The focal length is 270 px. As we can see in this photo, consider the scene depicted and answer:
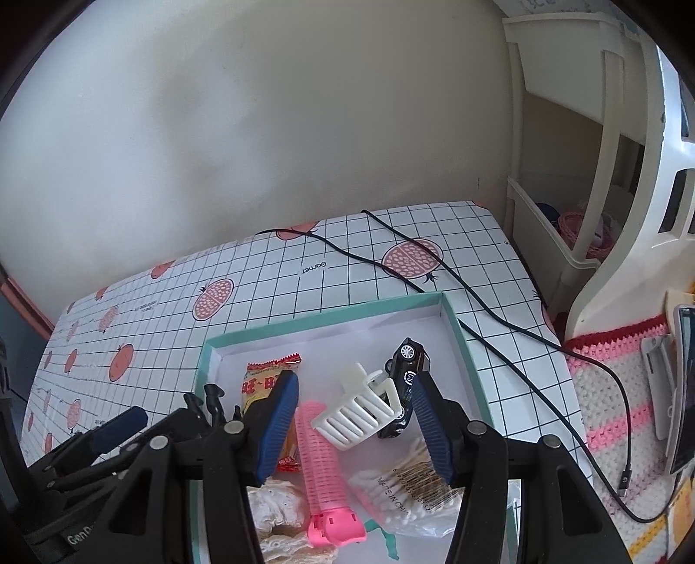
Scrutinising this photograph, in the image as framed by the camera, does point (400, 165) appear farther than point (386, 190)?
No

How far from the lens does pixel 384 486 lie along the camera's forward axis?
0.116m

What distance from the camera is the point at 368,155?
36.5 centimetres

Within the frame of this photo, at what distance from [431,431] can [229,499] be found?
0.068m

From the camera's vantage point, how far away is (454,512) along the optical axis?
0.095 m

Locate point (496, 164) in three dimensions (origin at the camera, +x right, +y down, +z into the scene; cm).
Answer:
(23.7, -23.5, 34.8)

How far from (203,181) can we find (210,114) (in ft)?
0.420

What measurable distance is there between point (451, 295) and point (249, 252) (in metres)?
0.282

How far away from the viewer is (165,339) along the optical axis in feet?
0.974

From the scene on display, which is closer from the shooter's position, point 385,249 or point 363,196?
point 385,249

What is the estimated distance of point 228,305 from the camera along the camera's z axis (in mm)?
307

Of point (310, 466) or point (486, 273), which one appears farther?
point (486, 273)

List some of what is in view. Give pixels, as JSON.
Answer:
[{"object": "black cable", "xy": [514, 327]}]

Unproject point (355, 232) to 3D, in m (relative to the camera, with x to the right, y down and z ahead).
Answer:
(0.004, -0.097, 0.339)

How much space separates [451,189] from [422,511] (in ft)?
1.451

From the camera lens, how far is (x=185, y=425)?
0.400 ft

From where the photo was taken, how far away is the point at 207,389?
7.07 inches

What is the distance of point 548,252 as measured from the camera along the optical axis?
281 mm
